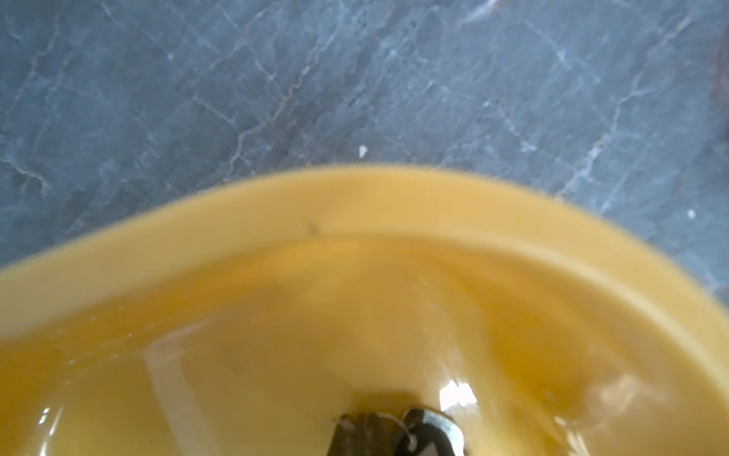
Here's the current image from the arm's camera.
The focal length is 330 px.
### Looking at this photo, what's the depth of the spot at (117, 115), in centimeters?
9 cm

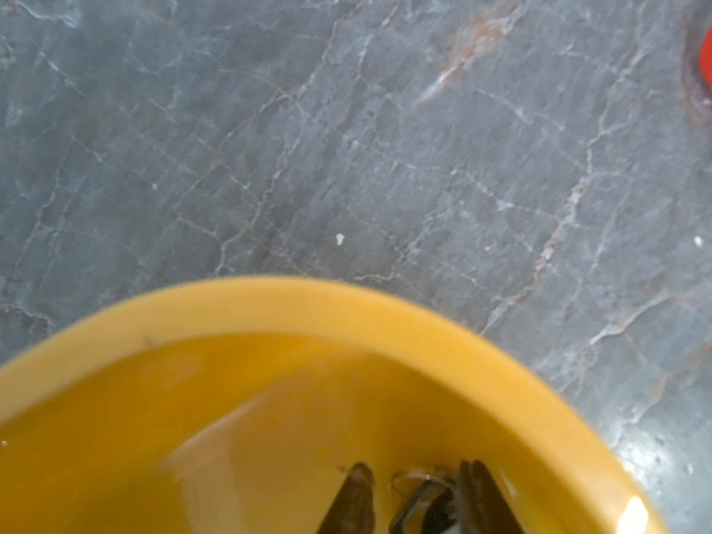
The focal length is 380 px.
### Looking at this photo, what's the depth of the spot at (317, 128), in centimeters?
11 cm

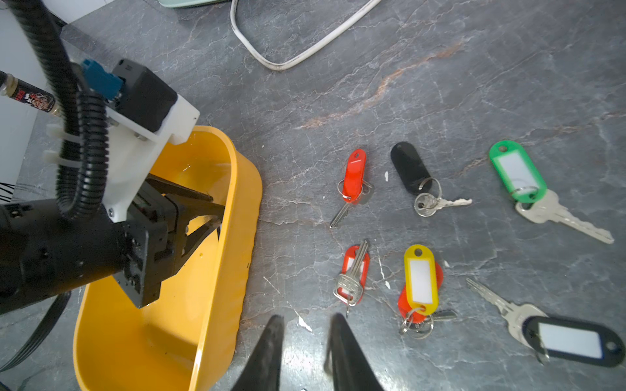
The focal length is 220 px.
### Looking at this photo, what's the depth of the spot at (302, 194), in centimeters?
23 cm

